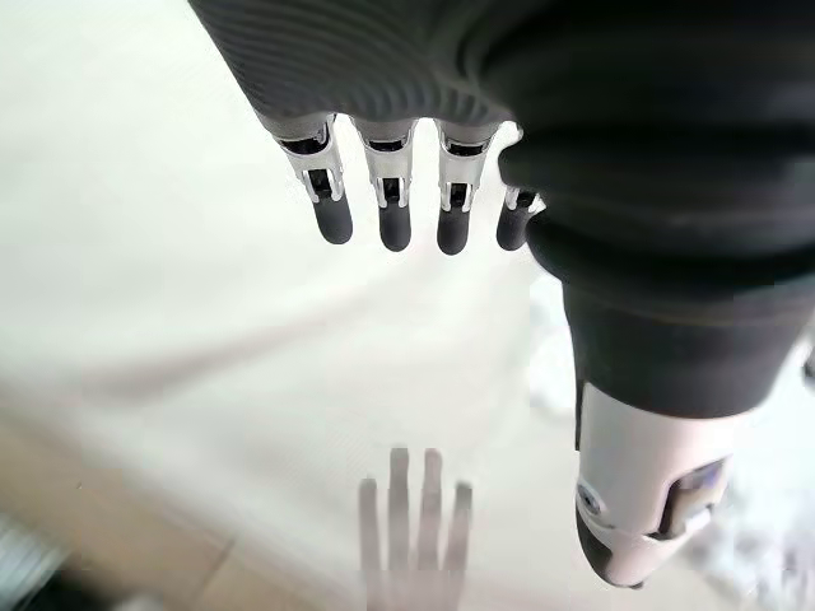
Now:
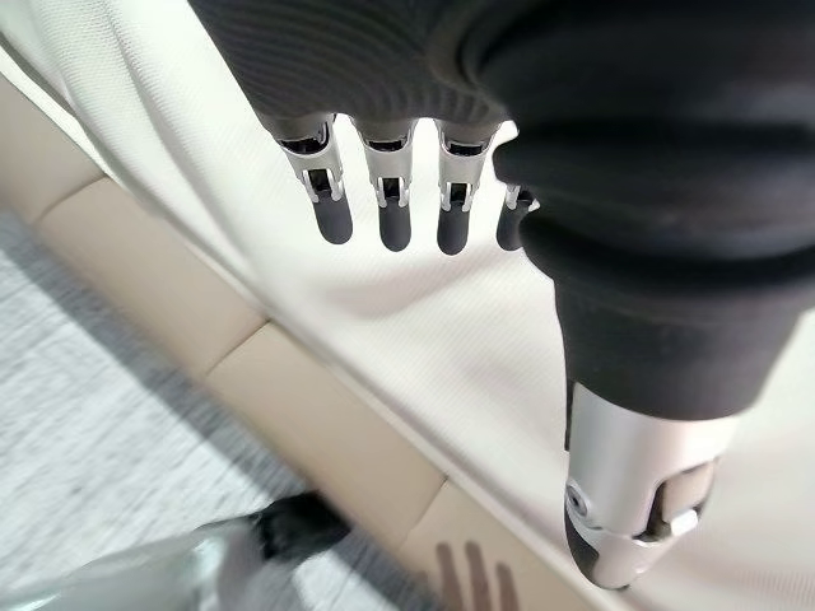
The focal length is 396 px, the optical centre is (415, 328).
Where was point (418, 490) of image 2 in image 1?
[177, 575]
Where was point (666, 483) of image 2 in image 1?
on the gripper
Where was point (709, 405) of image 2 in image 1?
on the gripper
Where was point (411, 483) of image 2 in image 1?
[169, 568]
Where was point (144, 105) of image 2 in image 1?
out of view
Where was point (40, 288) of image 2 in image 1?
out of view
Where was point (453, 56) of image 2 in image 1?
on the gripper
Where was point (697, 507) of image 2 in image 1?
on the gripper
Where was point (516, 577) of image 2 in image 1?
out of view
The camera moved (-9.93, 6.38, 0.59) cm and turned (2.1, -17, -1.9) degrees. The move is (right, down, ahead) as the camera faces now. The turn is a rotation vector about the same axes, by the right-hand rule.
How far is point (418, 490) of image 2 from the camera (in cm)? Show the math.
Same point in image 1: (177, 575)
Lens distortion: small
Corrected for the turn = (177, 575) rotated by (-2.1, 17, 1.9) degrees = (306, 559)
Shift in x = 306 − 418 = -112 px
Pixels from centre = 306 − 415 = -109 px
Depth = (focal length × move right − pixels from centre × move ahead) / shift = (396 × (-9.93) − (-109) × 0.59) / (-112) = (-3932.28 − (-64.31)) / (-112) = -3867.97 / (-112) = 34.5 cm
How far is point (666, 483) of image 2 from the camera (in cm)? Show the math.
Same point in image 1: it moves with the camera, so can't triangulate
Estimated depth ≈ 7.0 cm
